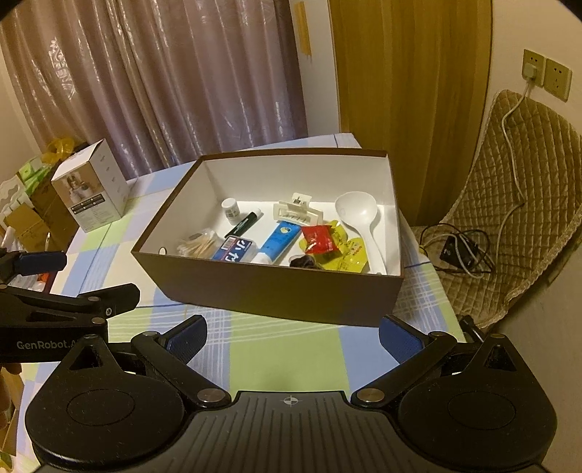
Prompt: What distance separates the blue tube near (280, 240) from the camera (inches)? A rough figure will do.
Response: Around 17 inches

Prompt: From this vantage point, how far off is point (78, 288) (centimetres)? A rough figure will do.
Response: Around 46 centimetres

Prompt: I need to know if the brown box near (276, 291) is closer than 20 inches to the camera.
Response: Yes

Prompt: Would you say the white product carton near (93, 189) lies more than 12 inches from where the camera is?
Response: Yes

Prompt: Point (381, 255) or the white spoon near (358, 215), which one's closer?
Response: Point (381, 255)

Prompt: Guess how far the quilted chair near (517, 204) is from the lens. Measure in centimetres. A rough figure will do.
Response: Around 53 centimetres

